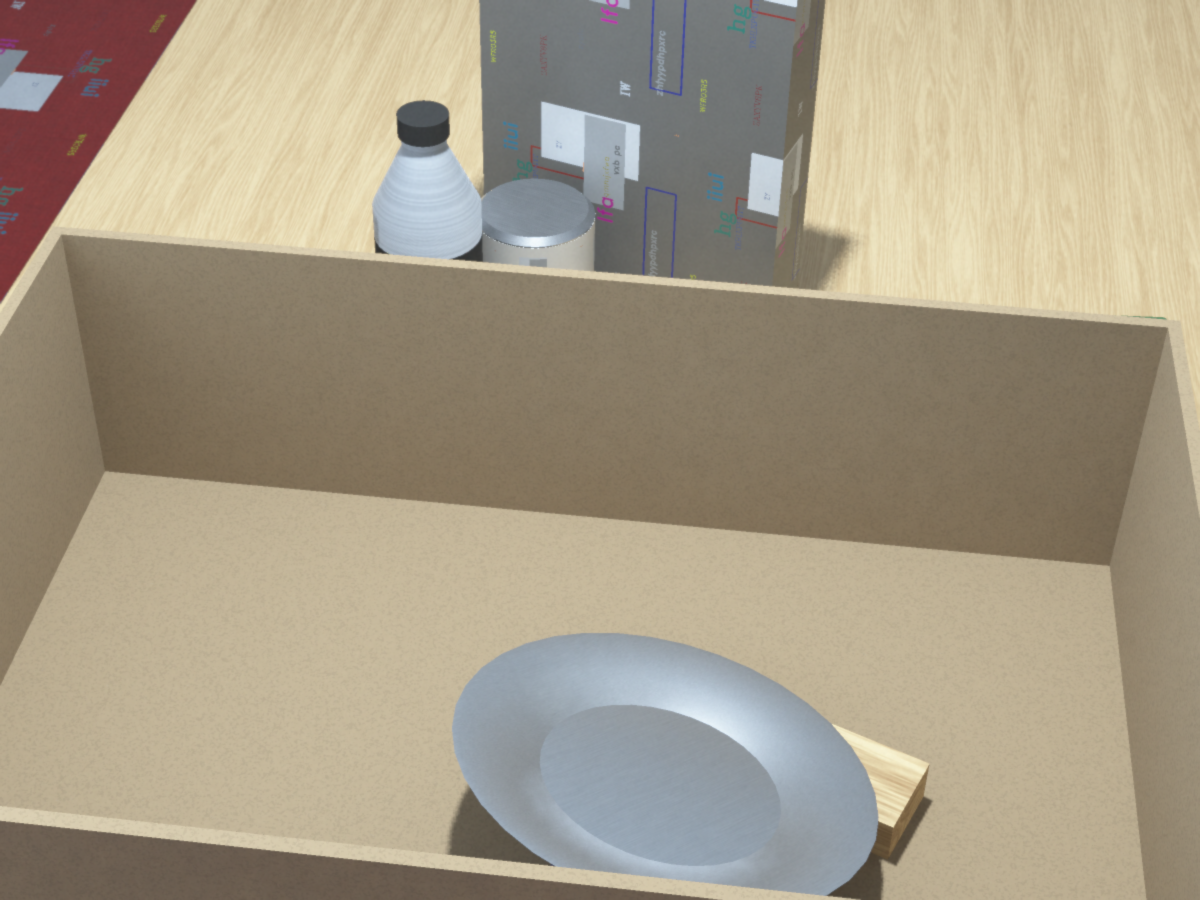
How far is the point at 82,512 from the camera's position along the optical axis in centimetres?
114.5

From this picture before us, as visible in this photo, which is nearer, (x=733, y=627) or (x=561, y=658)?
(x=561, y=658)

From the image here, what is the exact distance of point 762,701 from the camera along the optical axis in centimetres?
100.3

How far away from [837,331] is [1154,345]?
0.535ft

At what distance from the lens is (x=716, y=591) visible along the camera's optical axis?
3.634ft

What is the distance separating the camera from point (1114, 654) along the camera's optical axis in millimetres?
1075

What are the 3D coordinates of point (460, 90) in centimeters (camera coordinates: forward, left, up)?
(153.9, 10.8, 27.8)

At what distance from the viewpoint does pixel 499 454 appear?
113.2 centimetres

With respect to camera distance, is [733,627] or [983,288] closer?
[733,627]

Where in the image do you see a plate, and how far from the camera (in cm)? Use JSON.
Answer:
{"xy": [663, 765], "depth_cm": 95.2}

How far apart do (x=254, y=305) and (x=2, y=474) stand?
0.16 m

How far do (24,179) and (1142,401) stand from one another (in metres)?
2.16

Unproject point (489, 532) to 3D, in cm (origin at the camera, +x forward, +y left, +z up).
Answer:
(114.2, 6.3, -4.7)

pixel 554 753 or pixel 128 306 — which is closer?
pixel 554 753

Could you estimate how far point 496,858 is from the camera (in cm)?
96.1

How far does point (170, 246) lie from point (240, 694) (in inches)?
9.53

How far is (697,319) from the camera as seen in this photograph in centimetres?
105.6

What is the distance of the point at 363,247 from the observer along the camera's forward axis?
137.0cm
